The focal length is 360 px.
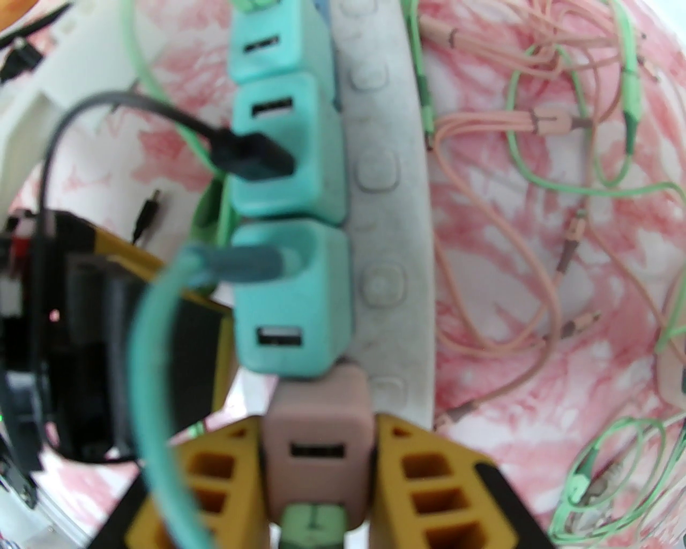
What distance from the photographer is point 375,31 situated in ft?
0.423

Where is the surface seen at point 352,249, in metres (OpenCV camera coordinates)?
(0.011, -0.004, 0.129)

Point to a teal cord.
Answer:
[156,348]

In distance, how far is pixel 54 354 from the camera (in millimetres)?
70

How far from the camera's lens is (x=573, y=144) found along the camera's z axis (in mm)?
149

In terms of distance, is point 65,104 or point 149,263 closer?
point 65,104

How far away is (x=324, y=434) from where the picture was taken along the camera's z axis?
2.77 inches

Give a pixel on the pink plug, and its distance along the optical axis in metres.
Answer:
(316, 397), 0.079 metres

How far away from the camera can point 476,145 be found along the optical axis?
158mm

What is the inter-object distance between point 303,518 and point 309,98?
0.339 ft

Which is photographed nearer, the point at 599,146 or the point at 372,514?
the point at 372,514

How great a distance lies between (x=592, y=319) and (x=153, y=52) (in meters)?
0.221

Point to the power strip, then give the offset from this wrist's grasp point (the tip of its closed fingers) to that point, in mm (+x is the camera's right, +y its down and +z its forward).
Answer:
[386, 215], offset (21, -65, 37)

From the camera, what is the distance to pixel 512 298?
0.153 metres

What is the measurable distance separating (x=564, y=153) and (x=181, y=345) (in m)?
0.195

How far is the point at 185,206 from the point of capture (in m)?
0.178

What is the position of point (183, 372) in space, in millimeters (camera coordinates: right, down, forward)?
(-40, 32, 94)

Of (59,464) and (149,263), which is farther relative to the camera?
(59,464)

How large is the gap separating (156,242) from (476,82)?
19.2 cm

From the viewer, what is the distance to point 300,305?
88 millimetres
